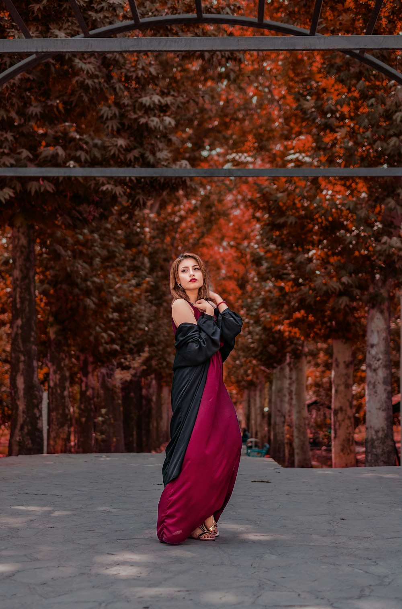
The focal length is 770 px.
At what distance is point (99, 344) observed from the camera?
20.0 m

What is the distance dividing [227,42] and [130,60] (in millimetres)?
9243

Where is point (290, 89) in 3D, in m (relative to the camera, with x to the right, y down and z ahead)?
(2.05, -4.89, 17.53)

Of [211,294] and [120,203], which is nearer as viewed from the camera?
[211,294]

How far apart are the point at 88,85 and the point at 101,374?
1311 cm

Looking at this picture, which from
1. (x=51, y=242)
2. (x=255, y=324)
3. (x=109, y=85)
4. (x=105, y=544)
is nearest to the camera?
(x=105, y=544)

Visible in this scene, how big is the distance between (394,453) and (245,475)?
5867mm

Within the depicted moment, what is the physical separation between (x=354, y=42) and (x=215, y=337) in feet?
8.16

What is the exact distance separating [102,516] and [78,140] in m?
8.91

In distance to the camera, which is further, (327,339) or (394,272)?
(327,339)

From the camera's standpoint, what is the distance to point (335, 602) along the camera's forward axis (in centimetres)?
374

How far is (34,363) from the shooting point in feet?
49.2

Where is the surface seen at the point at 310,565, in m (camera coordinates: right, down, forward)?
(0.66, 1.56, 4.60)

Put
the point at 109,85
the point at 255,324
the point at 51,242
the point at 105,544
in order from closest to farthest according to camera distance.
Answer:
the point at 105,544
the point at 109,85
the point at 51,242
the point at 255,324

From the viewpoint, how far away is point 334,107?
15266mm

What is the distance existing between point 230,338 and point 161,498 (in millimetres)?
1252

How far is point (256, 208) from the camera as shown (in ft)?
55.4

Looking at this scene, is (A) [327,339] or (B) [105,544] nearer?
(B) [105,544]

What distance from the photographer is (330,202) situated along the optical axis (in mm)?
15125

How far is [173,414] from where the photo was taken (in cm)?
546

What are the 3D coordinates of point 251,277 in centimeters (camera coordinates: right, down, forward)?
(195, -104, 2945)

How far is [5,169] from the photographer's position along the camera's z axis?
334 inches

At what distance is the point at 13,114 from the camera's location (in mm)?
13000
